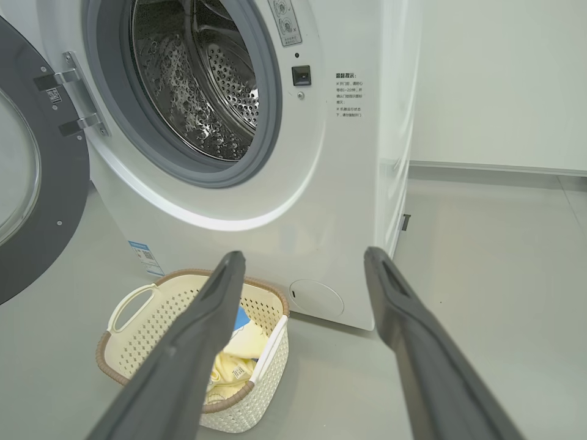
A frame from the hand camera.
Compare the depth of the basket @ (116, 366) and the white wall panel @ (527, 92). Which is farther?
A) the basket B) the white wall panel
B) the white wall panel
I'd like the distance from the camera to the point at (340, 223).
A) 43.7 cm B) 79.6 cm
A) 43.7 cm
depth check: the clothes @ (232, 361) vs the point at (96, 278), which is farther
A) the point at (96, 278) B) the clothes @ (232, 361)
A) the point at (96, 278)
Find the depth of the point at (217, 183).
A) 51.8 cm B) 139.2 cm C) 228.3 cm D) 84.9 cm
A) 51.8 cm
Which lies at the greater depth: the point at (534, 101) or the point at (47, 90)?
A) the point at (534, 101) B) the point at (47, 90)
A) the point at (534, 101)
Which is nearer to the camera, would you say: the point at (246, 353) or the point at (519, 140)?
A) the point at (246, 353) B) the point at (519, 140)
A) the point at (246, 353)
